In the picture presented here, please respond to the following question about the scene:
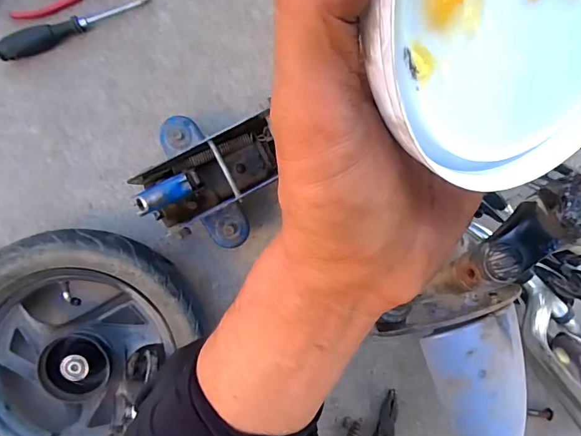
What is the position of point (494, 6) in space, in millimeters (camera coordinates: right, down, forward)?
(56, -58, 109)

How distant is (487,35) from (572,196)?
7.45 inches

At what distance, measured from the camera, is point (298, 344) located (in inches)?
6.23

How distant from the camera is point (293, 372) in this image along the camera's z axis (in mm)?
166

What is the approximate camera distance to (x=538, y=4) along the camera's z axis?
115 millimetres

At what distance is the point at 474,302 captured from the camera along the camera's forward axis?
36.3cm

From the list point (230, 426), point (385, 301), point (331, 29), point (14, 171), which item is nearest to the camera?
point (331, 29)

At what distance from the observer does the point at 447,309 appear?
35.9 cm

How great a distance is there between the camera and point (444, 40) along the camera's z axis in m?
0.106

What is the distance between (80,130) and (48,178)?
82 millimetres

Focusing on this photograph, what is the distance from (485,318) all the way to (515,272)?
10.6 cm

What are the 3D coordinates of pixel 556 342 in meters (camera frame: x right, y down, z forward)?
(0.388, 0.182, 0.566)

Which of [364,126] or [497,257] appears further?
[497,257]

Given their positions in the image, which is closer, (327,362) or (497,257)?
(327,362)

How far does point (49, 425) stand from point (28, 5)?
57.5 cm

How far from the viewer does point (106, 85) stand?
58.3cm

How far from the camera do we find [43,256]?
0.526m

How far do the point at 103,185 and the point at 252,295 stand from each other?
0.508 metres

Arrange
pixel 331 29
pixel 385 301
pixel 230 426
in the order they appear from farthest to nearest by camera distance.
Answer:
pixel 230 426 > pixel 385 301 > pixel 331 29

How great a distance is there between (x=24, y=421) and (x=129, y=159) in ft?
1.245

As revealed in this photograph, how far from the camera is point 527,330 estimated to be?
49.1cm

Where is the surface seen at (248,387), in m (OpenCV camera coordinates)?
(-0.017, 0.071, 0.169)
